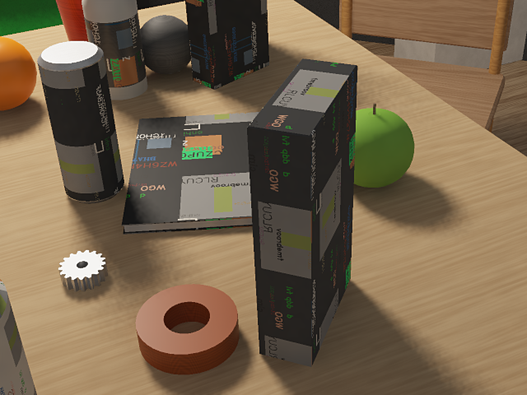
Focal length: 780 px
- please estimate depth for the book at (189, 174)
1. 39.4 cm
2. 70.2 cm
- 2. 70.2 cm
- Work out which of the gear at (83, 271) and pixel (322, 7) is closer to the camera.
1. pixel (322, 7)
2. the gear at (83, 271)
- 2. the gear at (83, 271)
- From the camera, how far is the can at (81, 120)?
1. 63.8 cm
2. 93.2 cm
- 1. 63.8 cm
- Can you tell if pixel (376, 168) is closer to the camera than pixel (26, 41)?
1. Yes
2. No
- 1. Yes
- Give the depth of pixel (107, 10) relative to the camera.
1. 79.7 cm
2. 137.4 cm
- 1. 79.7 cm
